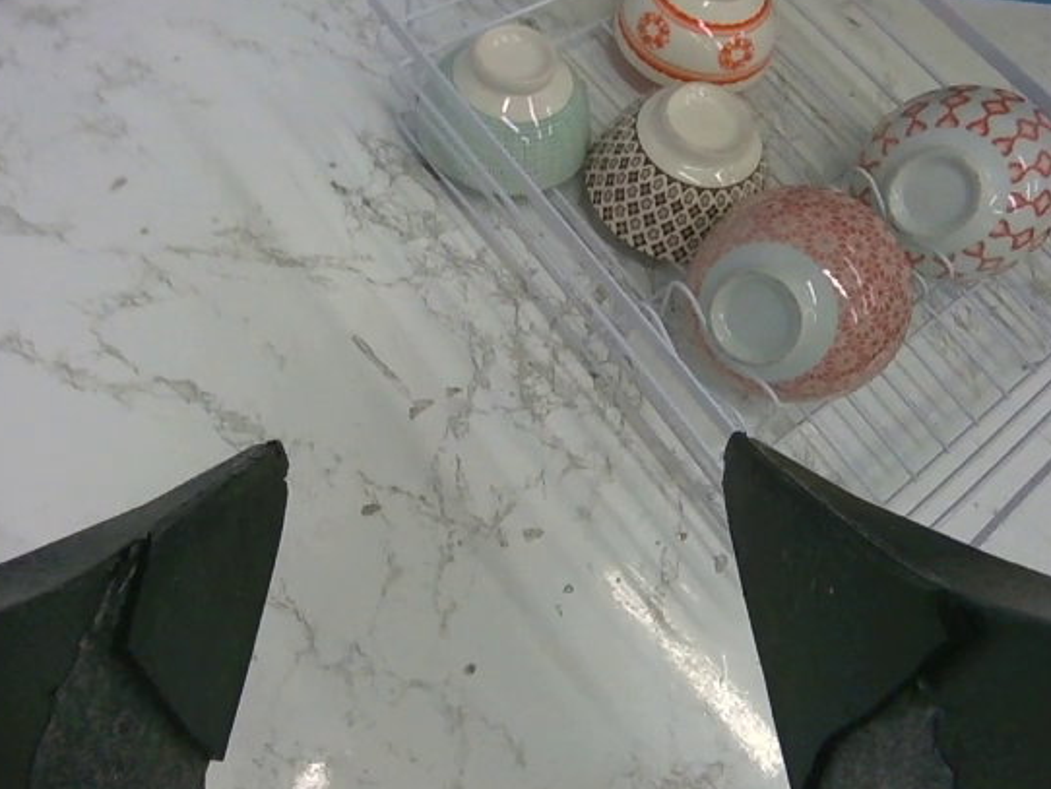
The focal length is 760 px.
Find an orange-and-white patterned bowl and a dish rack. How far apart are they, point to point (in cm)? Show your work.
Orange-and-white patterned bowl: pixel (697, 22), depth ≈ 48.5 cm
Dish rack: pixel (997, 355), depth ≈ 49.4 cm
Gap in the image plane ≈ 29.3 cm
Depth gap = 49.4 − 48.5 = 0.9 cm
Straight-line distance = √(gap in the image plane² + depth gap²) = √(29.3² + 0.9²) = 29.3 cm
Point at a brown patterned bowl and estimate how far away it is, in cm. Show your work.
Pixel: (679, 157)
Edges: (609, 230), (743, 103)
Span in the image = √((743 − 609)² + (230 − 103)²) = 185 px
Physical span ≈ 10.4 cm
Depth = focal length × physical span ÷ span in the image = 760 × 10.4 ÷ 185 = 42.7 cm
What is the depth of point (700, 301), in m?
0.386
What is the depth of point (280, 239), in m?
0.451
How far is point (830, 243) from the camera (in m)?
0.353
